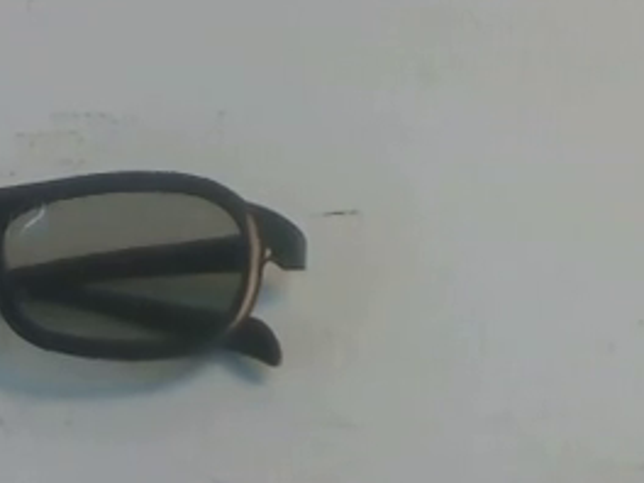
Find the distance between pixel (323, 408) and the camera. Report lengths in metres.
about 0.344 meters
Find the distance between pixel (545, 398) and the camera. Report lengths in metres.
about 0.342 meters
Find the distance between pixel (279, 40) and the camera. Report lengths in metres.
about 0.472 meters
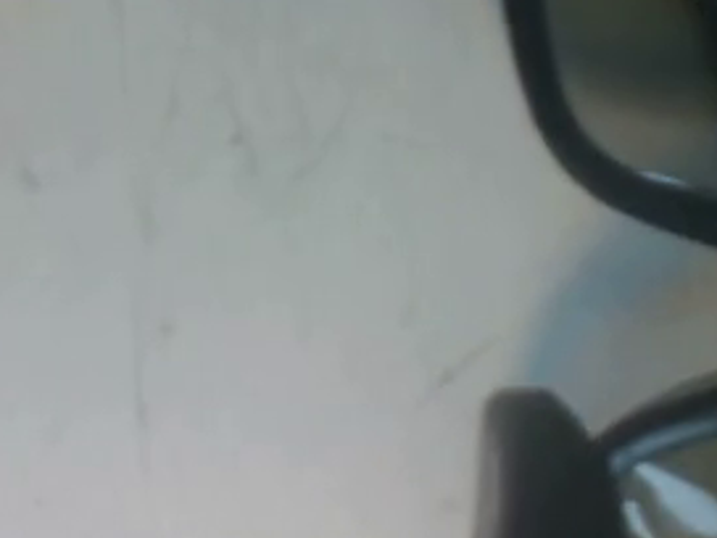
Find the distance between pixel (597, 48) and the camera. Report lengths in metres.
about 0.188 meters
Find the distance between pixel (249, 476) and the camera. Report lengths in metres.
about 0.197 meters
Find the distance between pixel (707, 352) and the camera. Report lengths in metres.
about 0.202 meters
